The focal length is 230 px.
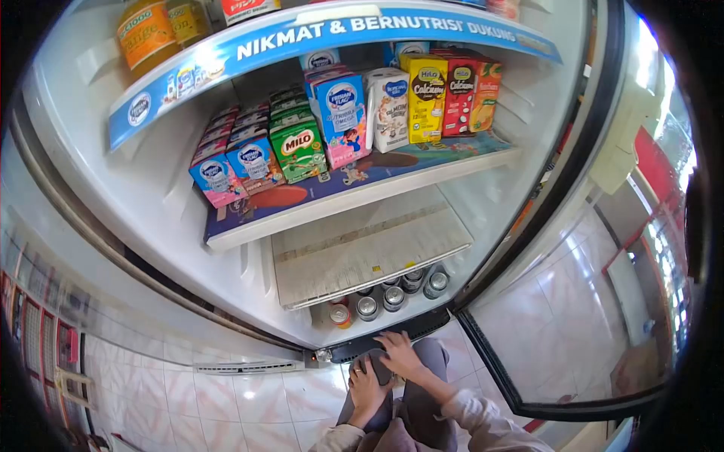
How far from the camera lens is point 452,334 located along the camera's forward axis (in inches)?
38.51

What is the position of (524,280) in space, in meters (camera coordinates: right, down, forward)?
(0.993, 0.317, 1.005)

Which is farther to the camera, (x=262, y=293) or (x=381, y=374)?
(x=381, y=374)

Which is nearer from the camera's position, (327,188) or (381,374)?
(327,188)

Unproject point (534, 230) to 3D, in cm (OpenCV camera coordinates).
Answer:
(31.5, 0.9, 30.1)

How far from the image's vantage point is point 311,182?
0.906ft

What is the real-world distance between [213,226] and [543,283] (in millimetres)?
1616

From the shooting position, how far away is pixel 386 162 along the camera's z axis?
0.921 ft

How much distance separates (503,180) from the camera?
0.347 meters

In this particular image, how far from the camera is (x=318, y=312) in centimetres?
76.9

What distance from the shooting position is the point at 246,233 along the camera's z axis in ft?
0.773

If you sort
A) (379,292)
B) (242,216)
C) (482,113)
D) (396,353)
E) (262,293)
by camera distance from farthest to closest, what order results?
(379,292) > (396,353) > (262,293) > (482,113) > (242,216)

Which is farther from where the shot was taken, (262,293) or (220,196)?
(262,293)

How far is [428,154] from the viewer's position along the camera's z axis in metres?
0.281

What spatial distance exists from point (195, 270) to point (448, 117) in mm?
388

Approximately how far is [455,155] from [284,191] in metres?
0.226

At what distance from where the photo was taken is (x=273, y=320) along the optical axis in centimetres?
41.9

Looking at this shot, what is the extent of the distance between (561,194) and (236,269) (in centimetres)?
51.2

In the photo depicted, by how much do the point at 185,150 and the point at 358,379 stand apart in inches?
22.73

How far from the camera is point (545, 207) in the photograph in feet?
0.870

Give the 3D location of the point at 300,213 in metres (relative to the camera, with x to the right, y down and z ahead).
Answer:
(-0.051, -0.012, 0.241)

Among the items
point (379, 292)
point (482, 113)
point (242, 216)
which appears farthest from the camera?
point (379, 292)

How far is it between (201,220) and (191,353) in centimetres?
150.1
